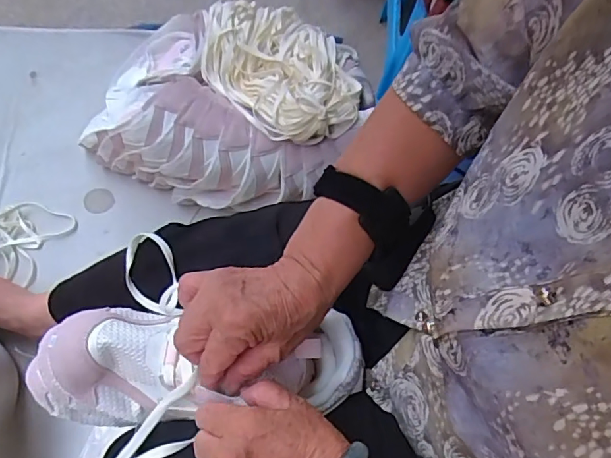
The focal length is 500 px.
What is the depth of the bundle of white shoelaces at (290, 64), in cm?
75.6
